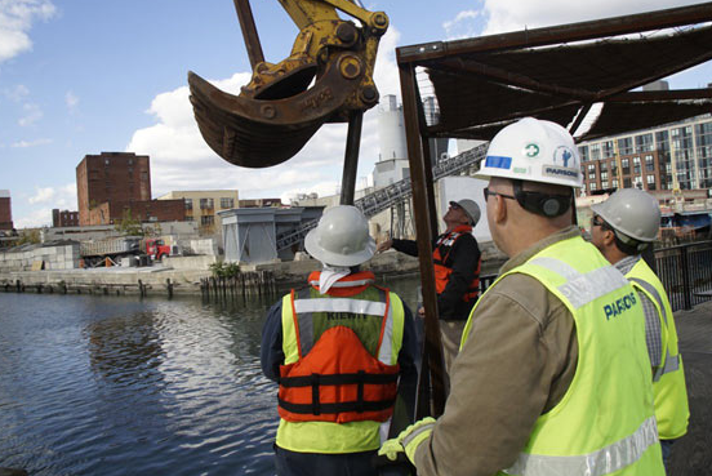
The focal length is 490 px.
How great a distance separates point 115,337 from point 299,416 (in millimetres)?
19005

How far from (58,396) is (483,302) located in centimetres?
1278

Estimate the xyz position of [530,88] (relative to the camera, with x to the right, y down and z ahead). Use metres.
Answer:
(1.34, -1.15, 3.79)

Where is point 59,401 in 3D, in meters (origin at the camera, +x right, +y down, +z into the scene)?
(-6.53, 3.61, 10.82)

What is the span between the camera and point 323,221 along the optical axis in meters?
2.86

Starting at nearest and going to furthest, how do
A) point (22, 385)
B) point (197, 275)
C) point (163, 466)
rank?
1. point (163, 466)
2. point (22, 385)
3. point (197, 275)

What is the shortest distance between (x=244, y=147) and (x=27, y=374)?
1362cm

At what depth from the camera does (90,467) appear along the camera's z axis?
23.7 feet

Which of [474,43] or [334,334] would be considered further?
[474,43]

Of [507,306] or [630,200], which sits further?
[630,200]

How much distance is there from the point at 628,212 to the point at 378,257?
1236 inches

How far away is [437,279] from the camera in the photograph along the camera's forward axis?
182 inches

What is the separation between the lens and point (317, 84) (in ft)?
12.6

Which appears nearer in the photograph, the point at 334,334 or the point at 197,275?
the point at 334,334

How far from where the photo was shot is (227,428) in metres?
8.34

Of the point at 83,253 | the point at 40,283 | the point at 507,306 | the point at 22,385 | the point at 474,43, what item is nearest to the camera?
the point at 507,306

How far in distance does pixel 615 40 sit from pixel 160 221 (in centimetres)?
8167

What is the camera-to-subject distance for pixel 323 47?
393 cm

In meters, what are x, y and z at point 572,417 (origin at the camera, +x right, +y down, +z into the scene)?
(0.54, 0.45, 1.25)

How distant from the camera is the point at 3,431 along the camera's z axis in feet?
29.8

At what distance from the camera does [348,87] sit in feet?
12.7

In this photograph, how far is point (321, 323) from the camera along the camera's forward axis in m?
2.51

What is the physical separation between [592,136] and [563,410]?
599 cm
